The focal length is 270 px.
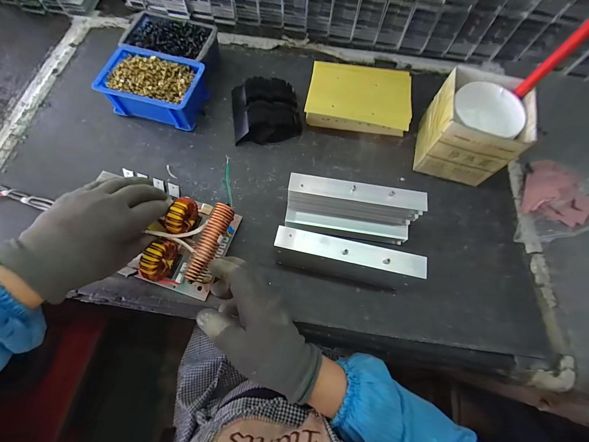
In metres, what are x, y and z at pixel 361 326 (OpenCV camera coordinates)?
(0.086, 0.136, 0.343)

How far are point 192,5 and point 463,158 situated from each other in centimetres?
60.4

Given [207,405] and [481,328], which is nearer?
[481,328]

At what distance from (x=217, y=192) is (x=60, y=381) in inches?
34.72

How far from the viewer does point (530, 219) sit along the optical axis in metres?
0.432

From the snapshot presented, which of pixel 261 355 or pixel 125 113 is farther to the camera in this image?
pixel 125 113

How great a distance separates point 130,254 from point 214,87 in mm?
355

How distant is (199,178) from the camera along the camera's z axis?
42.0cm

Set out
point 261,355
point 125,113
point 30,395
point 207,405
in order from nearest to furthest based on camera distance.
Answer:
point 261,355 → point 207,405 → point 125,113 → point 30,395

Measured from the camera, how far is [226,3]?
540 mm

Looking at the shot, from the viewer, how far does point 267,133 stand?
43.3cm

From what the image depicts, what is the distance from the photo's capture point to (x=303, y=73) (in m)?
0.517

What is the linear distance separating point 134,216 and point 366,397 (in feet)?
0.981

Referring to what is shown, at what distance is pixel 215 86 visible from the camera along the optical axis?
50.1 cm

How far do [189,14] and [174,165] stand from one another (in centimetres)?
37.7

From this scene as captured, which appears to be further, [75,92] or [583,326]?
[583,326]

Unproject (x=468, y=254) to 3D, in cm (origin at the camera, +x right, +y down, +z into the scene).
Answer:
(26.2, 5.1, 40.1)

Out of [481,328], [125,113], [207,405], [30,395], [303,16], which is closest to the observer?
[481,328]

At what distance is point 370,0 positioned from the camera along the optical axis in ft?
1.630

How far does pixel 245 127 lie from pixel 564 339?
0.550m

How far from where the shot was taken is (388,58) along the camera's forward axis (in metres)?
0.555

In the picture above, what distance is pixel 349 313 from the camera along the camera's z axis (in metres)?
0.350

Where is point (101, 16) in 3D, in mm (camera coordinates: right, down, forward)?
(-416, -440, 574)
